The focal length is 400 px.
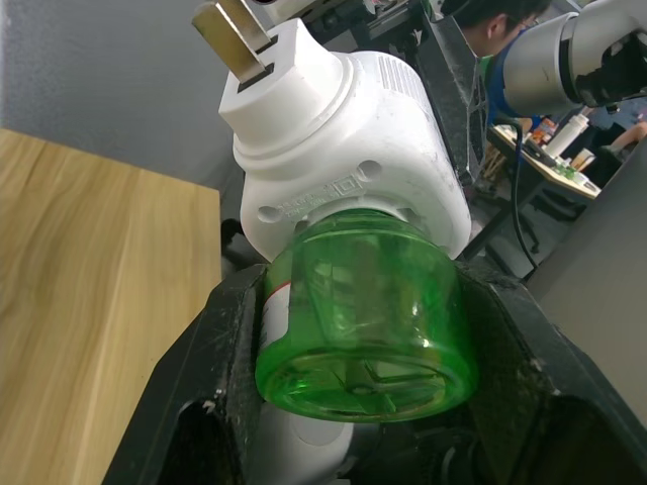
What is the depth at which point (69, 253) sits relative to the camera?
14.53 inches

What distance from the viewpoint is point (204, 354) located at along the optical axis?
6.2 cm

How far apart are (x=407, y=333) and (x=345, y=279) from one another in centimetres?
1.6

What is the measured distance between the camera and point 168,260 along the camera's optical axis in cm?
41.7

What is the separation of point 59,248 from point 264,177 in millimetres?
364

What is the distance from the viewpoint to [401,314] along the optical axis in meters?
0.067

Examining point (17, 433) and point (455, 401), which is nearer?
point (455, 401)

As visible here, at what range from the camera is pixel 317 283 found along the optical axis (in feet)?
0.245

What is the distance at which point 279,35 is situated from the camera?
87 millimetres

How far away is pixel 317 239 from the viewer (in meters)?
0.077

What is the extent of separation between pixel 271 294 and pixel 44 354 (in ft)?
0.998

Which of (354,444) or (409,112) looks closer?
(409,112)

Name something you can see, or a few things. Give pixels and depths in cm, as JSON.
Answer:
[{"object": "translucent green bottle", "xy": [359, 322], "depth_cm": 6.7}]

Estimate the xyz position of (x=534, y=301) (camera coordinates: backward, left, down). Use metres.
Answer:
(-0.069, -0.037, 0.011)

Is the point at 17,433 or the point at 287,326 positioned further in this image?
the point at 17,433

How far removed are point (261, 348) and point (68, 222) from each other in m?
0.409

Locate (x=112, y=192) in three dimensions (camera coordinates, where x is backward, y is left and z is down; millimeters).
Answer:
(-460, 245, -56)

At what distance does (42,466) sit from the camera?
24.6 cm
